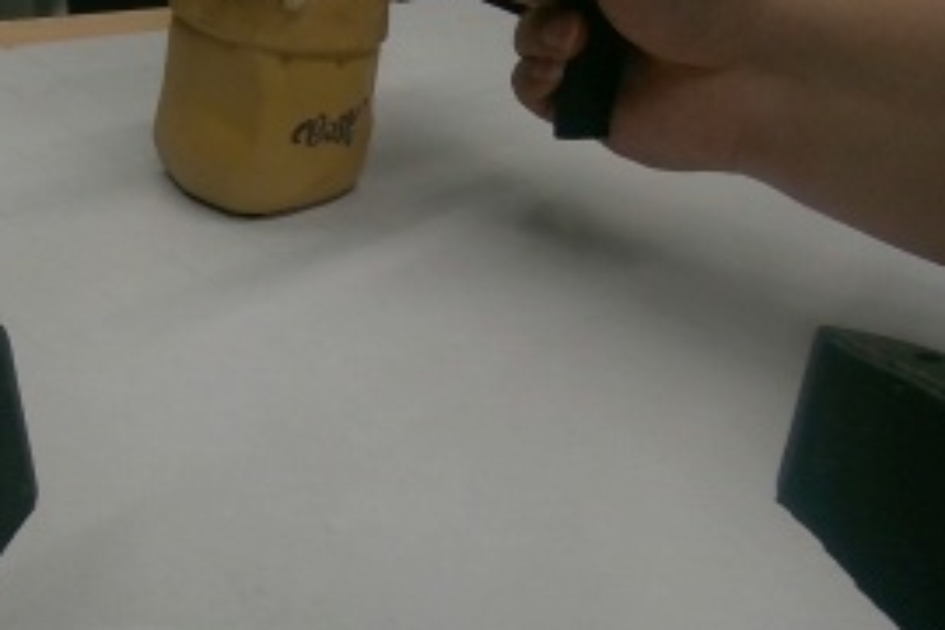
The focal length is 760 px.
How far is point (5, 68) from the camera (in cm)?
35.8
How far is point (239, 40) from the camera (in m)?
0.25
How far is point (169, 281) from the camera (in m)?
0.24
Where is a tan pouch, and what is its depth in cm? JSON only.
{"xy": [271, 68], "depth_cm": 25.2}
